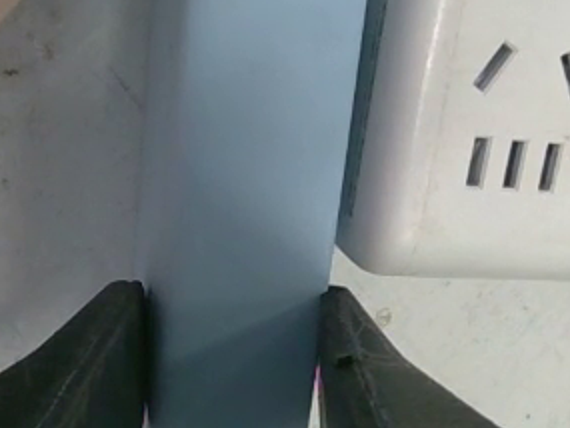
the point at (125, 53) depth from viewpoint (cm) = 15.9
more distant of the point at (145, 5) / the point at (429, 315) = point at (429, 315)
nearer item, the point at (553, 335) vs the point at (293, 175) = point at (293, 175)
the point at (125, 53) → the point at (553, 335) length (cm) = 14.7
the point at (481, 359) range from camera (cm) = 23.2
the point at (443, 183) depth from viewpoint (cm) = 13.3
